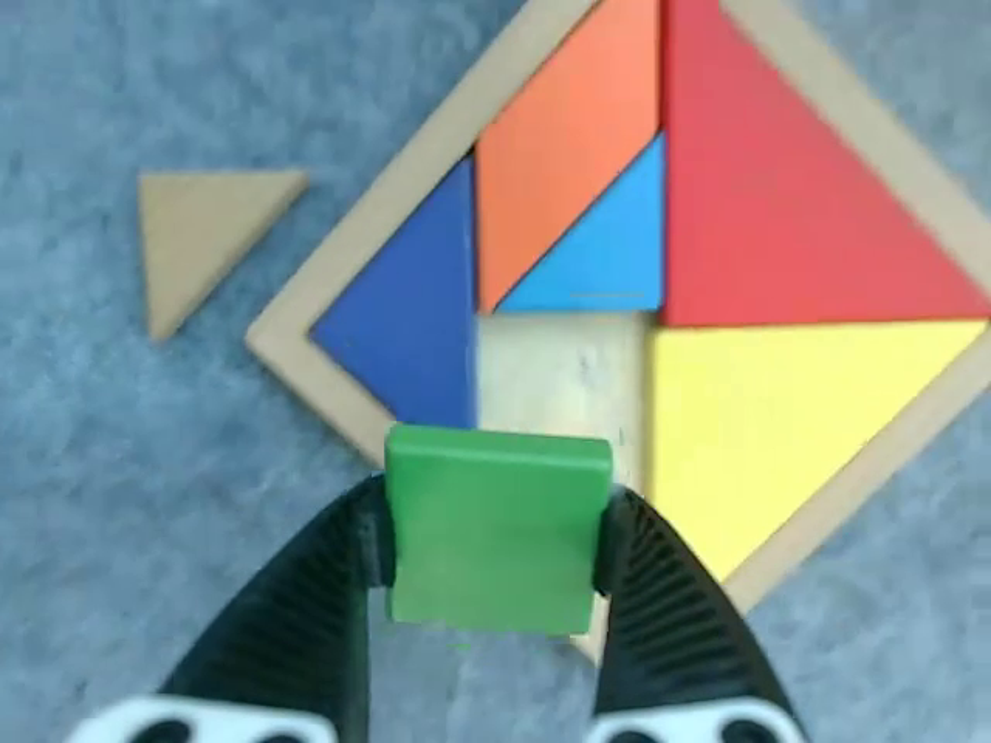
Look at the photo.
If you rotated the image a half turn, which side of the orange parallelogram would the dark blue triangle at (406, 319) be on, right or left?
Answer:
Right
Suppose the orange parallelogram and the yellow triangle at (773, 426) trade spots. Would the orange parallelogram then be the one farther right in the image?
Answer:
Yes
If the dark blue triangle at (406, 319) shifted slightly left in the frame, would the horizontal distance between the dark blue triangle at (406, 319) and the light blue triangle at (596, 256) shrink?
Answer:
No
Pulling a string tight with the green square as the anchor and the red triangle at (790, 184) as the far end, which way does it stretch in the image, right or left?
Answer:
Right
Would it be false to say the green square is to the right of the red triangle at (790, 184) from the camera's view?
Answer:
Yes
